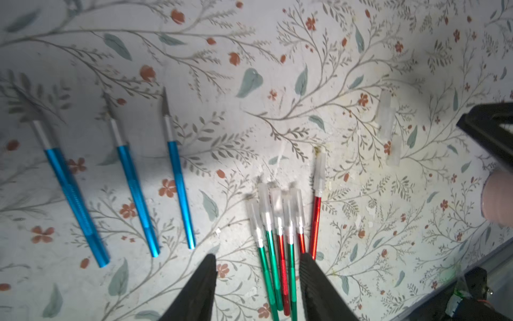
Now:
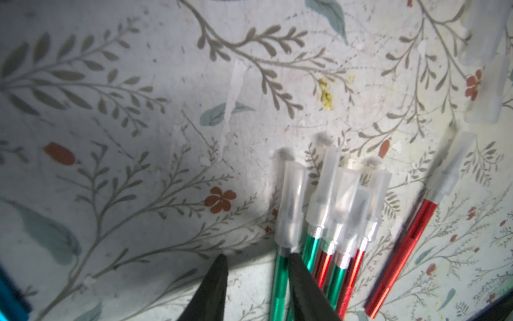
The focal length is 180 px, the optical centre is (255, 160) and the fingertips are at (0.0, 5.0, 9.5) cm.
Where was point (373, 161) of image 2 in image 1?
[341, 183]
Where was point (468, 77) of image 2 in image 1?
[384, 144]
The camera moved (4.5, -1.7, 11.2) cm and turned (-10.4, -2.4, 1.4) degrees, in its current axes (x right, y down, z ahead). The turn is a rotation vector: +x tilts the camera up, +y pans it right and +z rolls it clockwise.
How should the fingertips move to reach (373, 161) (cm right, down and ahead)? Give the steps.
Match in image 1: (341, 183)
Lens distortion: small
Corrected for the turn = (341, 183) rotated by (10.4, 2.4, -1.4) degrees = (350, 148)
Shift in x = 350 − 373 = -23 px
Pixels from centre = 350 − 255 = 95 px
Depth = (focal length × move right − pixels from centre × move ahead) / shift = (180 × 4.5 − 95 × 11.2) / (-23) = (810 − 1064) / (-23) = -254 / (-23) = 11.0 cm
Right of the camera = (x − centre x) × depth / focal length = (373 − 255) × 11.0 / 180 = 7.2 cm
Down from the camera = (y − centre y) × depth / focal length = (161 − 160) × 11.0 / 180 = 0.1 cm
From the fingertips = (right, down, depth) − fingertips = (7.2, 0.1, 11.0) − (0.0, 5.0, 9.5) = (7.2, -4.9, 1.5) cm
Would the fingertips close on that exact spot? no
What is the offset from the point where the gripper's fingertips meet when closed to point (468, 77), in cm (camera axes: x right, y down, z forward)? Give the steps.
Match in image 1: (384, 144)
Lens distortion: small
Corrected for the turn = (384, 144) rotated by (10.4, 2.4, -1.4) degrees = (400, 106)
Shift in x = 400 − 468 = -68 px
Pixels from centre = 400 − 255 = 145 px
Depth = (focal length × move right − pixels from centre × move ahead) / shift = (180 × 4.5 − 145 × 11.2) / (-68) = (810 − 1624) / (-68) = -814 / (-68) = 12.0 cm
Right of the camera ≈ 14.2 cm
Down from the camera ≈ -5.2 cm
From the fingertips = (right, down, depth) − fingertips = (14.2, -5.2, 12.0) − (0.0, 5.0, 9.5) = (14.2, -10.2, 2.5) cm
Would the fingertips close on that exact spot? no
